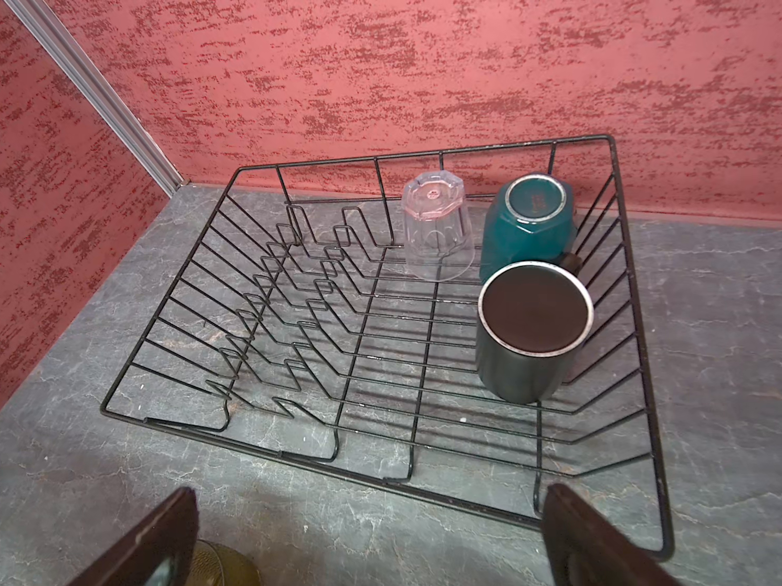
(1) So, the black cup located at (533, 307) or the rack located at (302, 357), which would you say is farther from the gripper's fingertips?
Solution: rack
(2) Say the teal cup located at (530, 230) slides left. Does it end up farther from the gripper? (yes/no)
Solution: No
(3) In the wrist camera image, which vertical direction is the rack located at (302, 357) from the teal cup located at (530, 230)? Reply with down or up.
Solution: down
